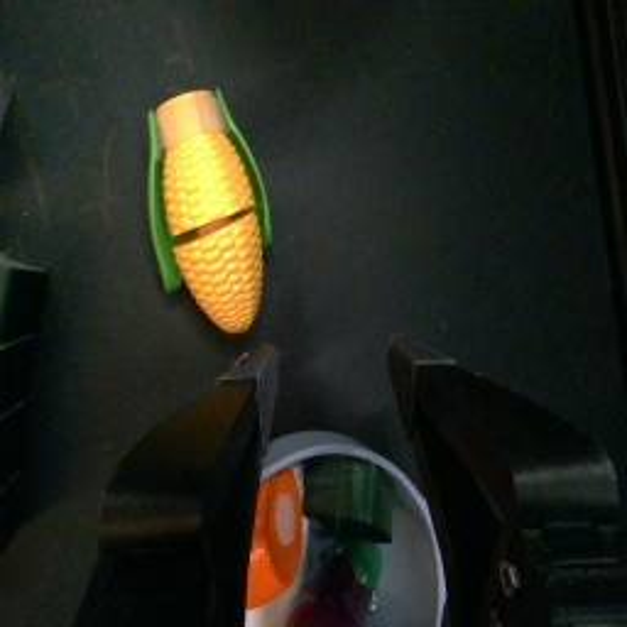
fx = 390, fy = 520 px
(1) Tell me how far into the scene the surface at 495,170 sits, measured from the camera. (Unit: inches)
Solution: 9.3 in
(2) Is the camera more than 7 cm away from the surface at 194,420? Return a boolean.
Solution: True
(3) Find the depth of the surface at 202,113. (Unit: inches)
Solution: 6.3 in
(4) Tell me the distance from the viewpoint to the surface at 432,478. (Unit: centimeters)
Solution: 11.3 cm
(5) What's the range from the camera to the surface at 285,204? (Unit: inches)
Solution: 7.7 in
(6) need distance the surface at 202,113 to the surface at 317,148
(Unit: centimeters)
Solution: 6.3 cm
